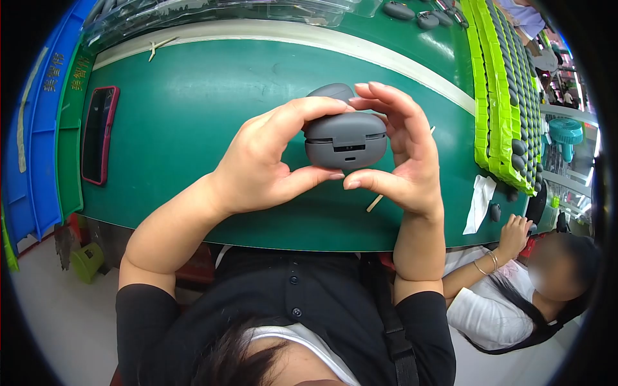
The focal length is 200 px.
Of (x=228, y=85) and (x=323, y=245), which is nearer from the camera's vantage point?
(x=228, y=85)

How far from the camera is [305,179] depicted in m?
0.168

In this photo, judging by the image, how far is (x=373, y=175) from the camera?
6.57 inches

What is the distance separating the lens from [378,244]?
315mm

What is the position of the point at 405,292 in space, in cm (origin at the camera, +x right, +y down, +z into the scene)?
(17.2, 15.5, 27.3)

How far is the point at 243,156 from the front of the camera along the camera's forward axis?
0.441 feet

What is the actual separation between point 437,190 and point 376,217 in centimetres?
13.2

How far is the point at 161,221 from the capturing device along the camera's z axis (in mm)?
174

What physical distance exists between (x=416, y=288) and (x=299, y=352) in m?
0.212

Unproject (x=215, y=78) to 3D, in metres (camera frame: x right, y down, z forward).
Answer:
(-0.115, -0.161, 0.207)

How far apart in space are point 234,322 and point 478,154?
50.1 centimetres

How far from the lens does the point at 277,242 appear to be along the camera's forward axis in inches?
11.25

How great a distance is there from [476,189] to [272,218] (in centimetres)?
44.1

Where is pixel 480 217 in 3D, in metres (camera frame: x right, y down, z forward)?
(0.441, 0.044, 0.344)

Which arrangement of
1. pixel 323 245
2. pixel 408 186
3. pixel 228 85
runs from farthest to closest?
1. pixel 323 245
2. pixel 228 85
3. pixel 408 186

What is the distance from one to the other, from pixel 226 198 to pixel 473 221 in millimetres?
510

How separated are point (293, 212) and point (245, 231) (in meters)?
0.074

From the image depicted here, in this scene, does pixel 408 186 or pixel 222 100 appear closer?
pixel 408 186

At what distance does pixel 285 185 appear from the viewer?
0.533 feet

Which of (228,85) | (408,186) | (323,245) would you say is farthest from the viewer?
(323,245)

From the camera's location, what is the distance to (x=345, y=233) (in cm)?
29.6

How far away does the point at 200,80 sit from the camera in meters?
0.203
